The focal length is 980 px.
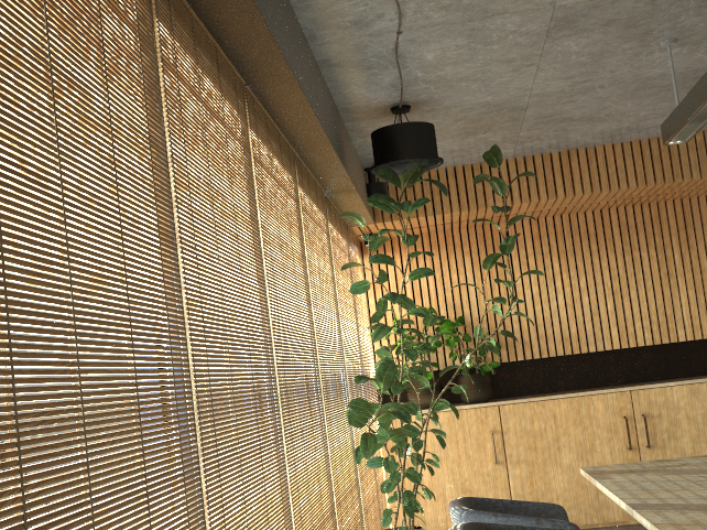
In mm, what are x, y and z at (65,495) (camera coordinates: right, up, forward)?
(-578, -462, 1931)

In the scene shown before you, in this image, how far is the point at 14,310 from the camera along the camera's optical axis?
5.97 feet

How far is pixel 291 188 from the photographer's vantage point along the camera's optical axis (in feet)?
18.7

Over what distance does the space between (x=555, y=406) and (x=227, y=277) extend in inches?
247

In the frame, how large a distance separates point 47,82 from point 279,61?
2278 millimetres

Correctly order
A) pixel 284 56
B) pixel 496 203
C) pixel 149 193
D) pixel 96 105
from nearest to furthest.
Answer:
pixel 96 105
pixel 149 193
pixel 284 56
pixel 496 203

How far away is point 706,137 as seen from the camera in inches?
352

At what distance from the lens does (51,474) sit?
6.17ft

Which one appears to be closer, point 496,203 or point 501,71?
point 501,71

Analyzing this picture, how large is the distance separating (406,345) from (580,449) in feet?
6.94

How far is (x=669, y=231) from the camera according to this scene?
32.8 ft

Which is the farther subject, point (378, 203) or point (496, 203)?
point (496, 203)

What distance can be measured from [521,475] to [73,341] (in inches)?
306

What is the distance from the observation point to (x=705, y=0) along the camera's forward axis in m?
5.54

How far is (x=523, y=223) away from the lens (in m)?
10.2

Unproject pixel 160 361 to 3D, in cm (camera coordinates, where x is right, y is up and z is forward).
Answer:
(-54, -27, 271)

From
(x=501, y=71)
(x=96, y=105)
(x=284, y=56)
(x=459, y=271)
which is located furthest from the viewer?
(x=459, y=271)

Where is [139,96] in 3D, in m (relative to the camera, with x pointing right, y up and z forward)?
(-0.62, 0.49, 2.84)

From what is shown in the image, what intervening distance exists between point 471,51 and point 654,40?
1.18 metres

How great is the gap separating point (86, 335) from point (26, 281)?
1.00ft

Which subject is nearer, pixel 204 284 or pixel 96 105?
pixel 96 105

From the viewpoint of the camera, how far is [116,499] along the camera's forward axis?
7.25 ft

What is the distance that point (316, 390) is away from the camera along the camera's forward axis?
5648mm
